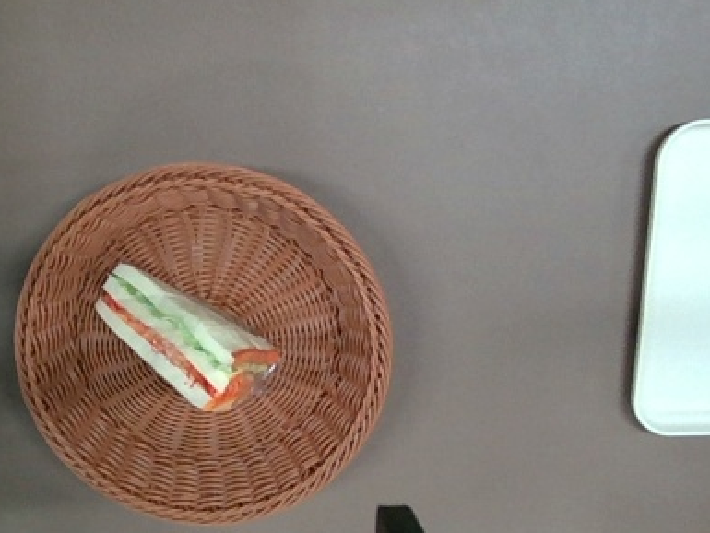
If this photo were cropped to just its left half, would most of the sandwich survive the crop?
yes

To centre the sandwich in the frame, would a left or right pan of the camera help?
left

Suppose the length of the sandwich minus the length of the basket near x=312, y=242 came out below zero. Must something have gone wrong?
no

